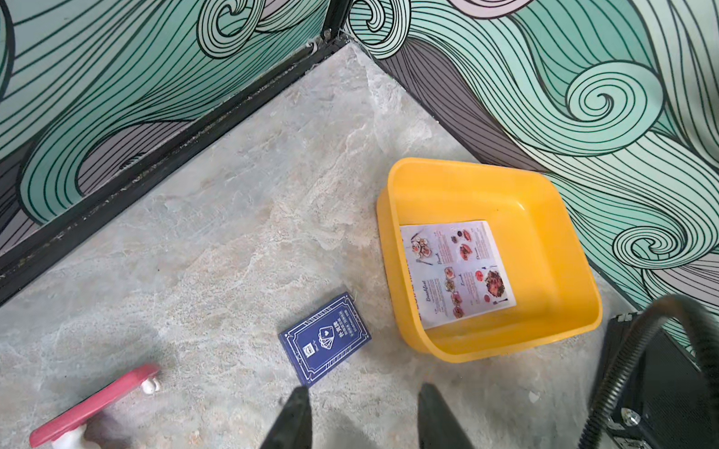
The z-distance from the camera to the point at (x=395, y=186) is 45.6 centimetres.
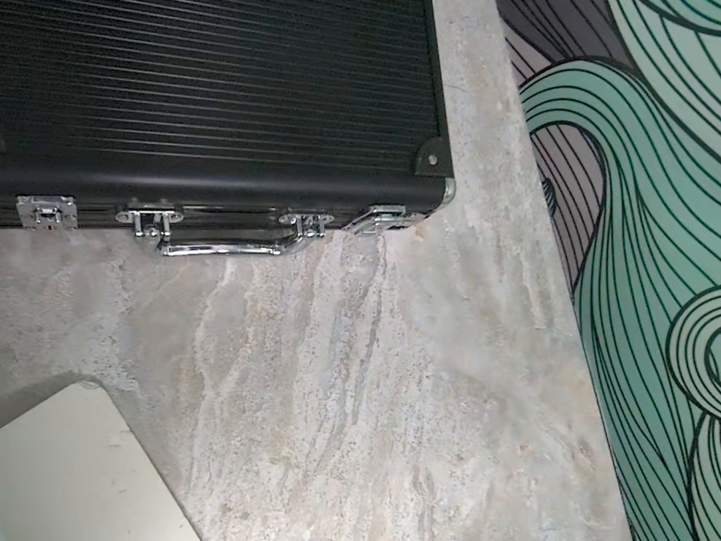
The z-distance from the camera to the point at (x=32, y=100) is 21.8 centimetres.
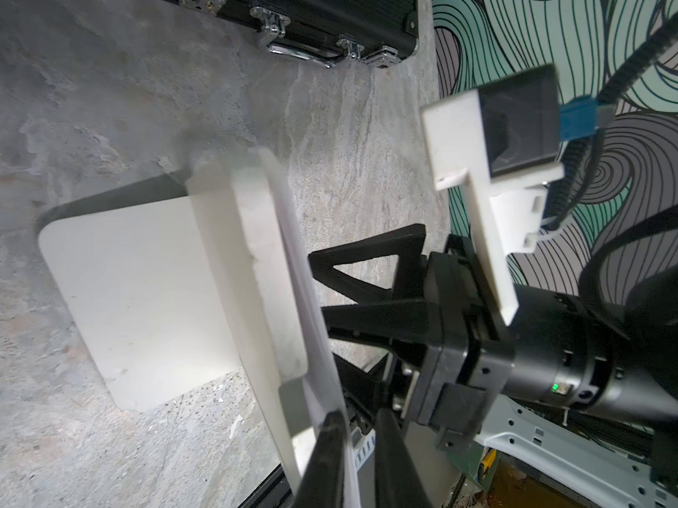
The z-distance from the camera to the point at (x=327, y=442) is 7.8 centimetres.
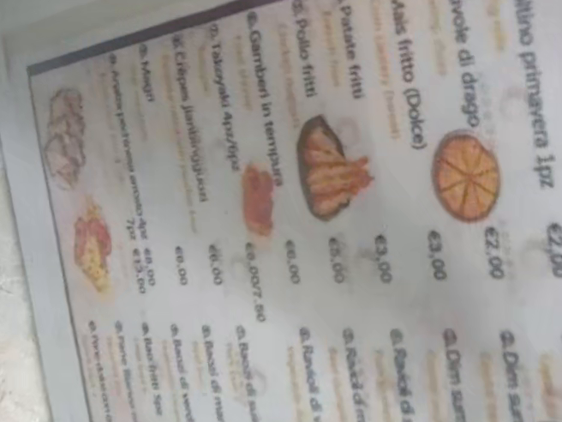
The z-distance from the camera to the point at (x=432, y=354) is 11.6 centimetres.
